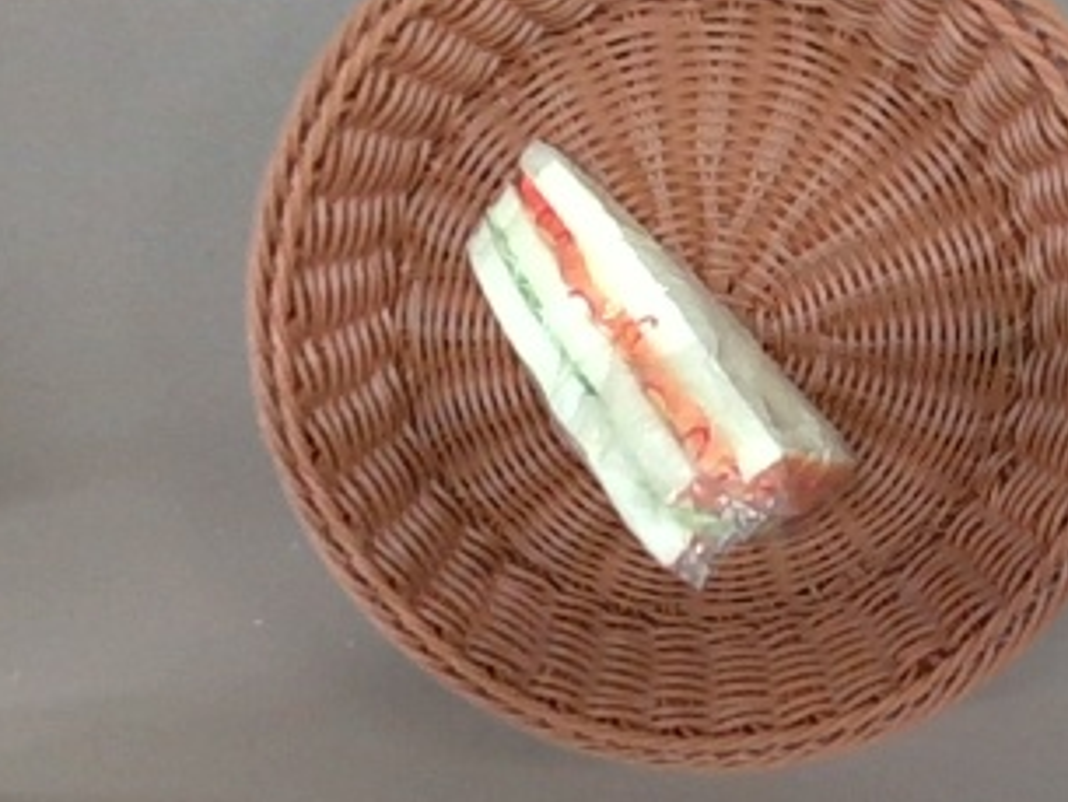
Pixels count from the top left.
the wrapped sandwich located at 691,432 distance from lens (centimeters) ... 37.6
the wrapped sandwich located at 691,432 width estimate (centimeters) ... 5.8
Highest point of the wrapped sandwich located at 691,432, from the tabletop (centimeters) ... 13.2
